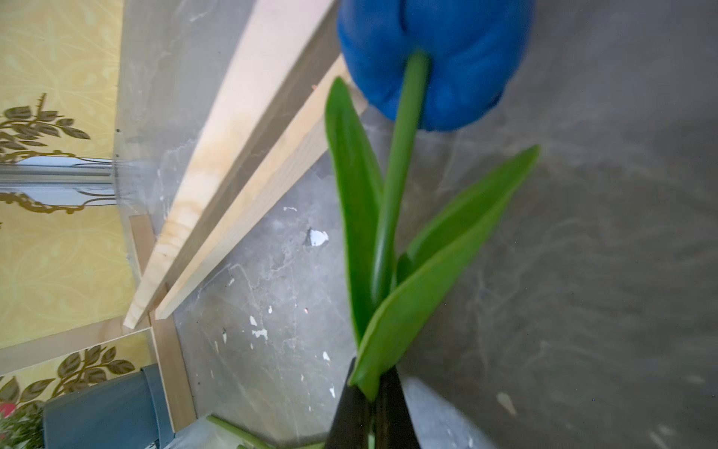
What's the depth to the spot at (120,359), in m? 0.522 m.
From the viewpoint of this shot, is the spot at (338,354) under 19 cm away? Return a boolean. True
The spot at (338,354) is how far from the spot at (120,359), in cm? 66.7 cm.
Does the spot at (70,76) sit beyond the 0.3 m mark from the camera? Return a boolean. True
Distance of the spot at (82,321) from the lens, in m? 0.510 m.
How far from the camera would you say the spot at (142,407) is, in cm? 40.0 cm.
